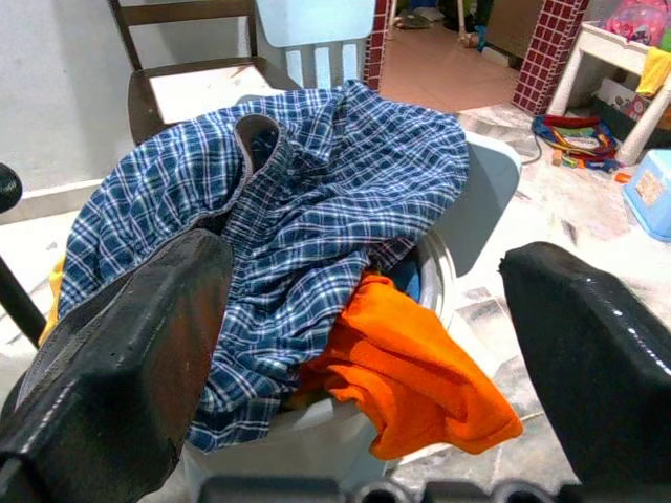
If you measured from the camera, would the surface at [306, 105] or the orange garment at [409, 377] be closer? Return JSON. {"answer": "orange garment at [409, 377]"}
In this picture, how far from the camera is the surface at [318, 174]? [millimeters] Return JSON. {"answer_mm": 424}
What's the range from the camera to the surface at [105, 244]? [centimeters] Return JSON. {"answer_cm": 33.7}
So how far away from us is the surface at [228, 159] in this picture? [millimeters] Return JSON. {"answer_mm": 369}
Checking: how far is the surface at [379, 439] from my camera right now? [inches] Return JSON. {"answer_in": 12.1}
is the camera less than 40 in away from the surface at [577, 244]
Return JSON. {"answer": false}
